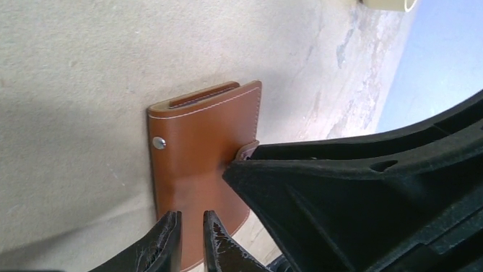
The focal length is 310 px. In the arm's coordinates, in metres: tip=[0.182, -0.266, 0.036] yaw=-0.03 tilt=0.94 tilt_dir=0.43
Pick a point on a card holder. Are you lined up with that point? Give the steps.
Card holder: pixel (204, 162)
Where the gripper would land if it went straight down: (154, 198)
Error right in the picture ≈ 0.025 m
Error up in the picture ≈ 0.017 m
Picture right, in the arm's axes = (cos(yaw), sin(yaw)) = (cos(-0.03), sin(-0.03)) = (1.000, -0.030)
Picture up, in the arm's axes = (-sin(yaw), cos(yaw)) = (0.030, 1.000)
Move = error right × picture right + error up × picture up = 0.025 × (1.000, -0.030) + 0.017 × (0.030, 1.000) = (0.026, 0.016) m
New position = tip + move = (0.182, -0.266) + (0.026, 0.016) = (0.208, -0.250) m
Distance to move = √(0.026² + 0.016²) = 0.031 m
Lined up (within 0.02 m)? 0.031 ≥ 0.02, so no
